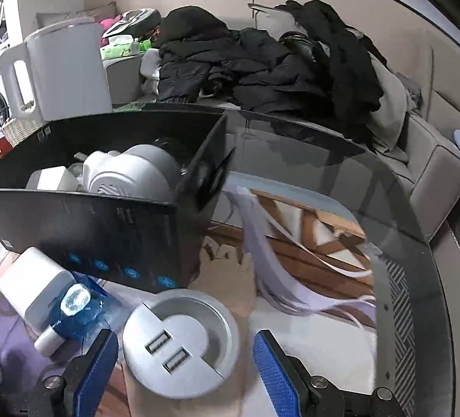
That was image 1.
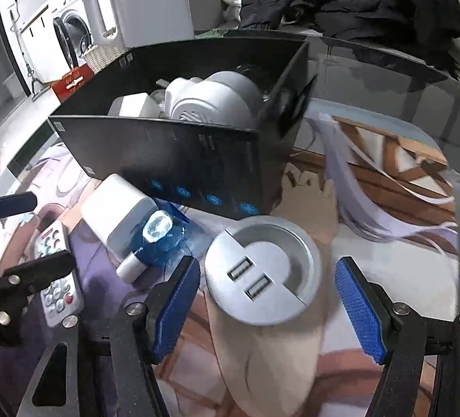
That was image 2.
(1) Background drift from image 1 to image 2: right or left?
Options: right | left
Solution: right
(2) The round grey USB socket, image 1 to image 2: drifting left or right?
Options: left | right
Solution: right
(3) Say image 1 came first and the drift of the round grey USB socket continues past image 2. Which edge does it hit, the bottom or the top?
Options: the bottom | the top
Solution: the top
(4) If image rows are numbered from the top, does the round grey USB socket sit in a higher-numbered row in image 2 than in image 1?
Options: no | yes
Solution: no
